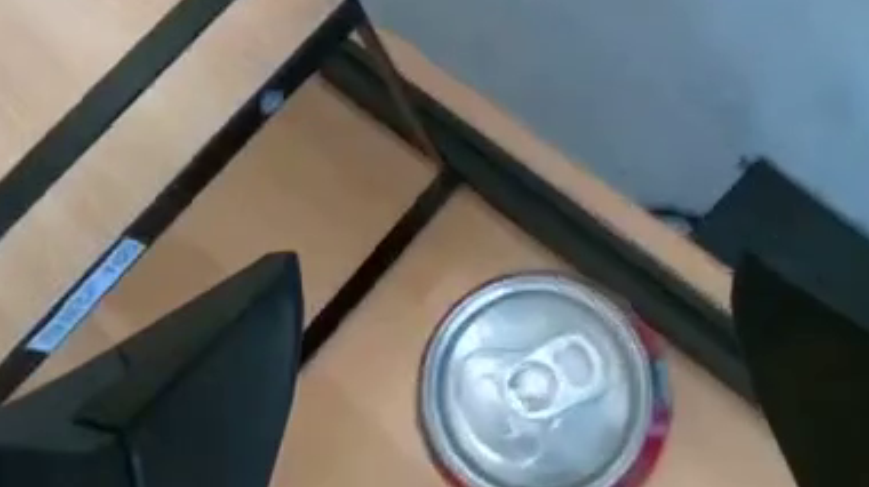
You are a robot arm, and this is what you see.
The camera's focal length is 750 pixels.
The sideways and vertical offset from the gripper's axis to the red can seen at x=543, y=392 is 1 centimetre to the right and 5 centimetres down.
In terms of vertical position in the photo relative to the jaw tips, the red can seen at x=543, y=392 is further down.
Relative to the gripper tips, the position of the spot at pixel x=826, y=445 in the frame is lower.
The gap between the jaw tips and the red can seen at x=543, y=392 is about 6 centimetres.
